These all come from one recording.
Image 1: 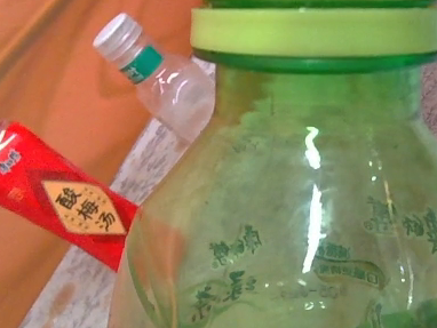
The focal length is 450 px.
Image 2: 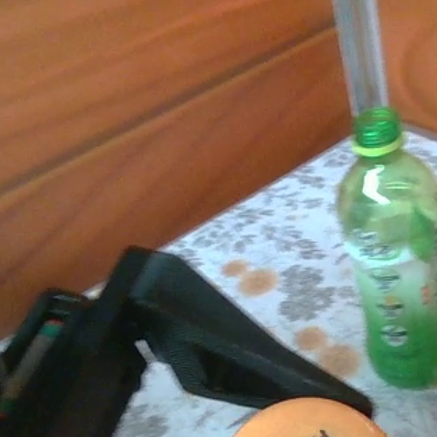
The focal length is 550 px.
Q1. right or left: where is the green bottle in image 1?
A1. right

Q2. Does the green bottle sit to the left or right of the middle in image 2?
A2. right

